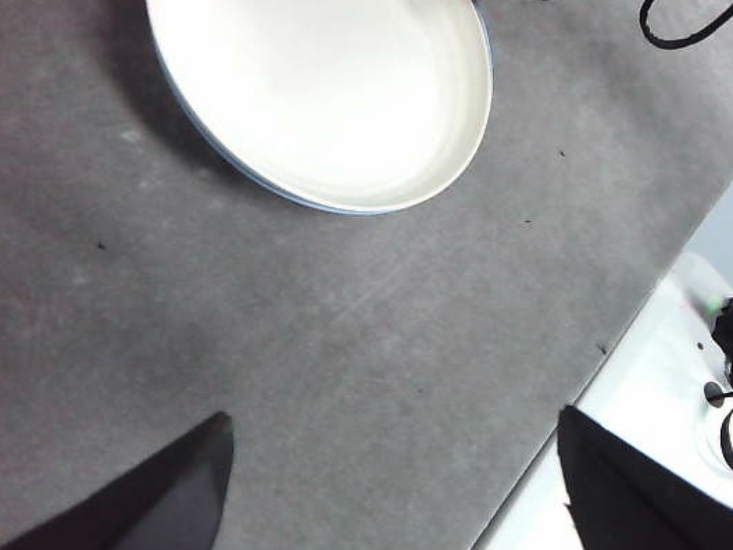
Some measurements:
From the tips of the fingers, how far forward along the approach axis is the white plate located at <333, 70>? 12.7 in
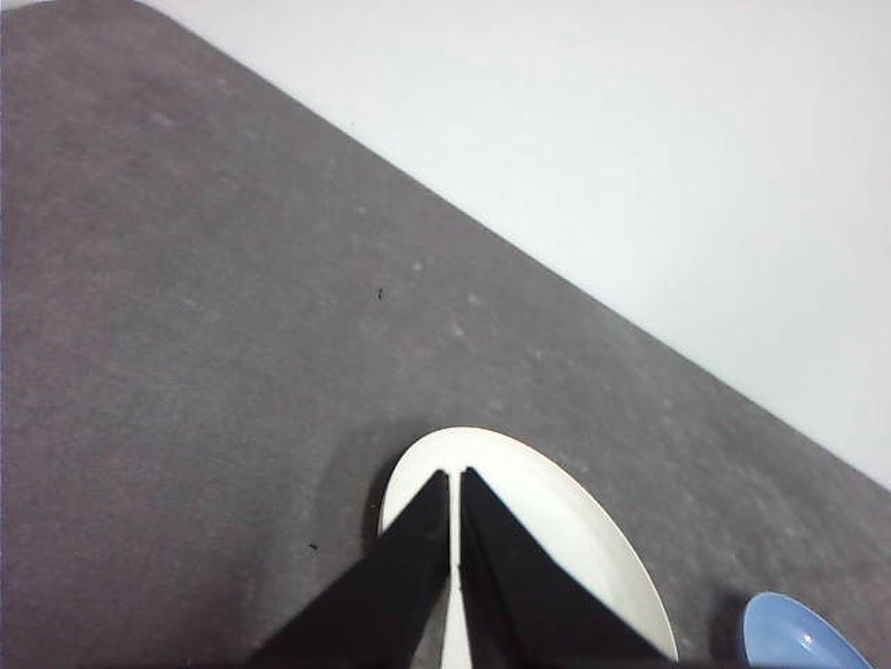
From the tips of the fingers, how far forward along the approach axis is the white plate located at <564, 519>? 9.8 in
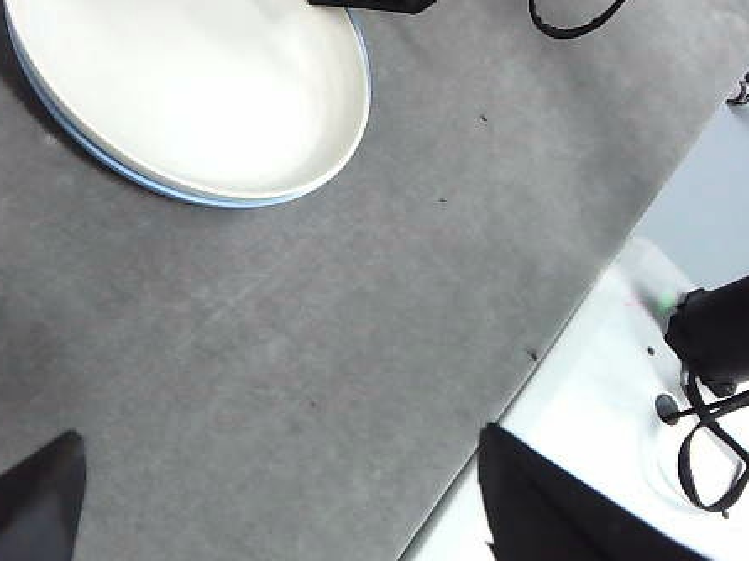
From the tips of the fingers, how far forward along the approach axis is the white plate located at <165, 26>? 13.1 in
